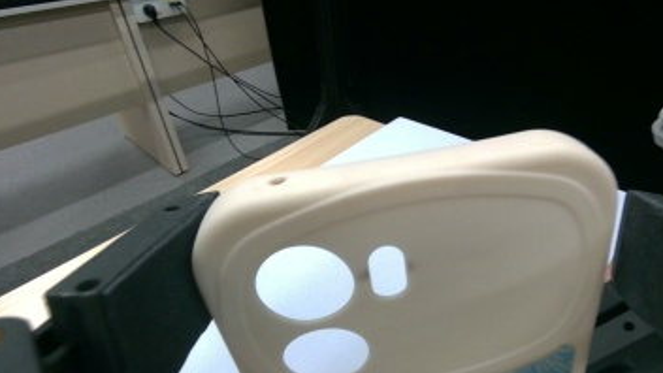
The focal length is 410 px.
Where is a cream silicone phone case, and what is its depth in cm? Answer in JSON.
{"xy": [388, 238], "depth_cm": 7.6}
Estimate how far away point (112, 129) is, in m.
1.993
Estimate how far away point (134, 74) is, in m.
1.398
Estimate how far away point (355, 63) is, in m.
1.408
